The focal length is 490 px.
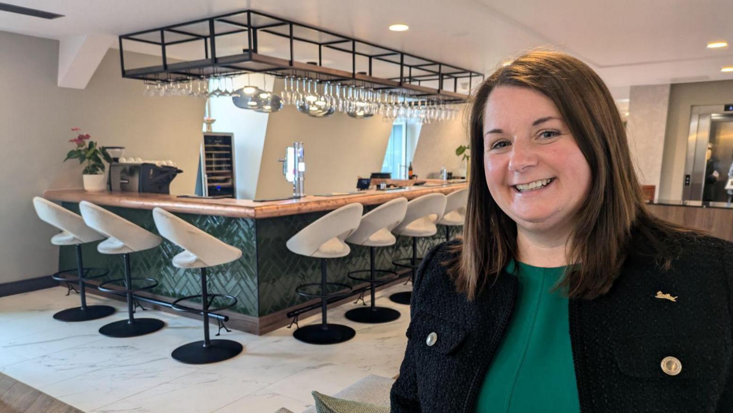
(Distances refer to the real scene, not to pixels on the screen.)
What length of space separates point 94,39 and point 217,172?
3533 mm

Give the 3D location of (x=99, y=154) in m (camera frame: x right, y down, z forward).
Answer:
(-3.14, -0.61, 5.74)

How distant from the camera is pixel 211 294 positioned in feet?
13.7

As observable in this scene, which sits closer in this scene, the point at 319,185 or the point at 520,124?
the point at 520,124

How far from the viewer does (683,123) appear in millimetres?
8617

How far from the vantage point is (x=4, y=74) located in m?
5.14

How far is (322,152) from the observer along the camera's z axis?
31.1 ft

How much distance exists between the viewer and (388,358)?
3646mm

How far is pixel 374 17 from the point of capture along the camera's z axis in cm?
437

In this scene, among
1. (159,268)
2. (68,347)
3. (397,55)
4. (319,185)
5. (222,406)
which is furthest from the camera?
(319,185)

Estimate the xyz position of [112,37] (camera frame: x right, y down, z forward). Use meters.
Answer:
(-2.71, -1.80, 5.19)

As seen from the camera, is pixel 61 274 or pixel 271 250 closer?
pixel 271 250

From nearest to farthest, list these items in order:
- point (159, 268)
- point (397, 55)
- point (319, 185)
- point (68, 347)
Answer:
point (68, 347)
point (159, 268)
point (397, 55)
point (319, 185)

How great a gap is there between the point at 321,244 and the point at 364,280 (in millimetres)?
828

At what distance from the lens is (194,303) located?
4500mm

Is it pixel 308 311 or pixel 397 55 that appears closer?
pixel 308 311

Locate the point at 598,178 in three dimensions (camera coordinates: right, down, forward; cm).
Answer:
(46, -6, 97)

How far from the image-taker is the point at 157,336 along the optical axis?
4.10 metres

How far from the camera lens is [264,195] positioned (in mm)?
8734

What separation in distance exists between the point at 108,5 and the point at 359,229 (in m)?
2.73

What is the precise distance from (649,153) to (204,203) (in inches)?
319

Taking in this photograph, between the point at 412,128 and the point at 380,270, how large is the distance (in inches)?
259

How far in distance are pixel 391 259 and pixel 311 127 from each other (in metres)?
4.22
